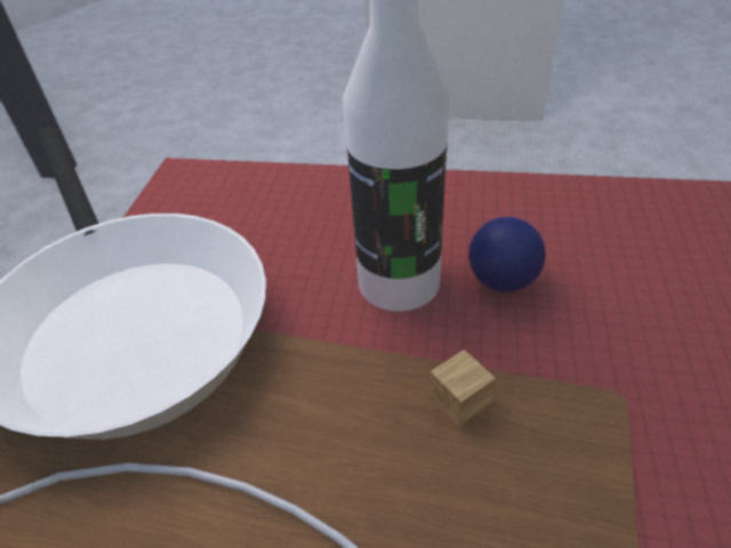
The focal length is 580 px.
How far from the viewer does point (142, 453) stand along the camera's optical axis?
1.397ft

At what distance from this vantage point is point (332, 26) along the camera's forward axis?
259.1 centimetres

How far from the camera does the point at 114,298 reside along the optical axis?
1.765 feet

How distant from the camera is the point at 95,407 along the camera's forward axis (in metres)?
0.453

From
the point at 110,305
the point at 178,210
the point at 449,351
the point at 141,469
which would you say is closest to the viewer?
the point at 141,469

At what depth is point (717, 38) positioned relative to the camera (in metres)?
2.299

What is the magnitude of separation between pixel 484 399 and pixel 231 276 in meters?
0.255

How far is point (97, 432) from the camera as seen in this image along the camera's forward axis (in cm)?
38.9

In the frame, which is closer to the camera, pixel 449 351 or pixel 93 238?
pixel 449 351

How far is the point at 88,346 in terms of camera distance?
0.498 metres

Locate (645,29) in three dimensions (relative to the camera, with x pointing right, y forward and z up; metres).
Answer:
(1.156, 2.397, 1.010)

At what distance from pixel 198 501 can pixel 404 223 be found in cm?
24.8

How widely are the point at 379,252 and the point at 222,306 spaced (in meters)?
0.156

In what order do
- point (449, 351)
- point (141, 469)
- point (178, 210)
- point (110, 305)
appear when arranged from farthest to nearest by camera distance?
point (178, 210)
point (110, 305)
point (449, 351)
point (141, 469)

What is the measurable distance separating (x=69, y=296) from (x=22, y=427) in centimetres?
17.4

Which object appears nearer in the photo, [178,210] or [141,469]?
[141,469]

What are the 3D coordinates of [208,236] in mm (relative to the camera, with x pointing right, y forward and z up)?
(-149, 550, 35)

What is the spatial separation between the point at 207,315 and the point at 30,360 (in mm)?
149

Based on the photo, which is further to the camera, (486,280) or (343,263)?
(343,263)

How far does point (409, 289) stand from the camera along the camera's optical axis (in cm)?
49.9

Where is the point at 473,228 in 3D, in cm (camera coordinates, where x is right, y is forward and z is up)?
(11.0, 59.3, 4.6)

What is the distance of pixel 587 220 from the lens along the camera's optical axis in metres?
0.593

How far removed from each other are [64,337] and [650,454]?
0.478 m
